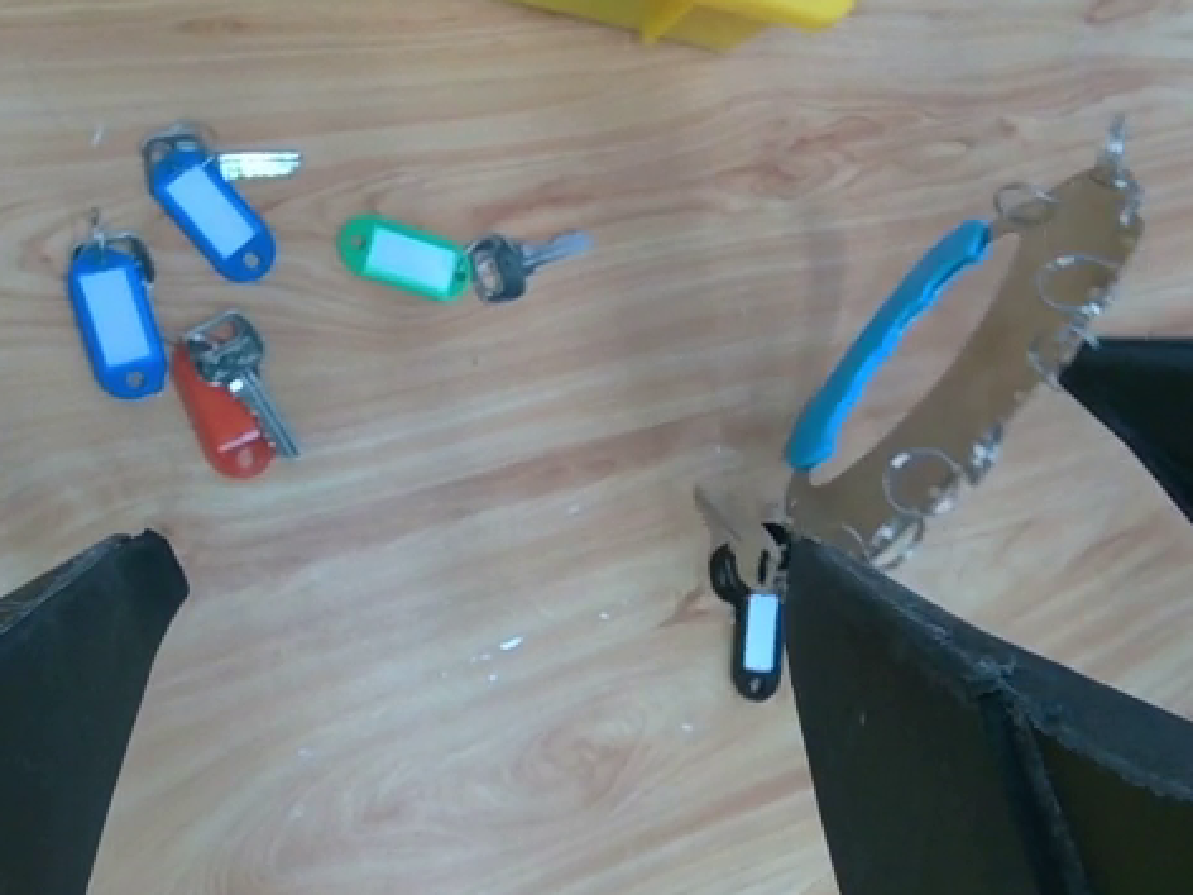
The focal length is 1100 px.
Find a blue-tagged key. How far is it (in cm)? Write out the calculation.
Location: (112, 264)
Endpoints: (101, 233), (132, 397)
Apparent span = √((132 - 101)² + (397 - 233)²) = 167 px
Real span ≈ 5.3 cm
Depth = focal length × real span / apparent span = 1100 × 5.3 / 167 = 34.9 cm
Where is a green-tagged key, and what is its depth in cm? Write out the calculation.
Location: (408, 259)
Endpoints: (339, 236), (468, 279)
Apparent span = √((468 - 339)² + (279 - 236)²) = 136 px
Real span ≈ 4.8 cm
Depth = focal length × real span / apparent span = 1100 × 4.8 / 136 = 38.8 cm
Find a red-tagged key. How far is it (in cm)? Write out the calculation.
Location: (238, 448)
Endpoints: (175, 352), (254, 476)
Apparent span = √((254 - 175)² + (476 - 352)²) = 147 px
Real span ≈ 4.7 cm
Depth = focal length × real span / apparent span = 1100 × 4.7 / 147 = 35.2 cm
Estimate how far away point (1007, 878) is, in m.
0.09
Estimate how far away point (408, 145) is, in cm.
39.4
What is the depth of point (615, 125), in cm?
43.0
